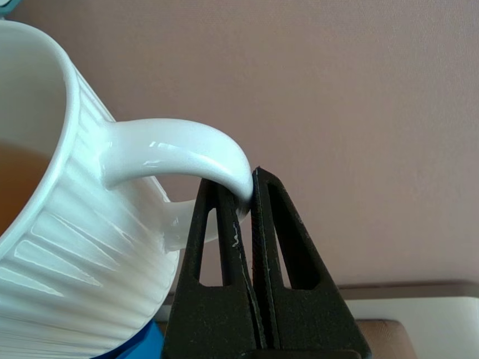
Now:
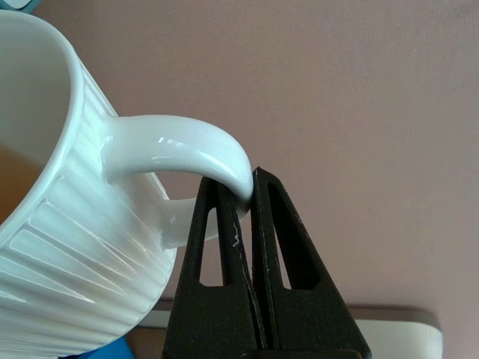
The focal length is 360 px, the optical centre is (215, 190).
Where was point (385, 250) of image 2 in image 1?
[422, 222]
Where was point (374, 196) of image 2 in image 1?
[403, 165]
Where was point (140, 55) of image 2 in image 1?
[133, 46]
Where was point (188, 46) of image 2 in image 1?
[181, 29]
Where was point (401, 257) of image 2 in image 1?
[442, 228]
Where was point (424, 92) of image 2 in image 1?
[447, 41]
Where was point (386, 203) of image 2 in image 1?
[417, 171]
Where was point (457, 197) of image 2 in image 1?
out of view
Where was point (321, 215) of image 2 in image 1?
[346, 191]
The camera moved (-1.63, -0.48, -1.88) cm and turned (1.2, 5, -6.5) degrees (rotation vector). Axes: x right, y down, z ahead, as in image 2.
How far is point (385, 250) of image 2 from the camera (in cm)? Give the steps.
Same point in image 1: (422, 222)
Lens distortion: small
Corrected for the turn = (422, 222) rotated by (-1.2, -5, 6.5) degrees = (378, 249)
Disparity in x = 378 − 385 = -7 px, too small to triangulate
Estimated depth ≈ 45.0 cm
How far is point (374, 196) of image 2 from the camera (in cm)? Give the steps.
Same point in image 1: (403, 165)
Lens distortion: small
Corrected for the turn = (403, 165) rotated by (-1.2, -5, 6.5) degrees = (366, 192)
Disparity in x = 366 − 374 = -8 px, too small to triangulate
Estimated depth ≈ 40.2 cm
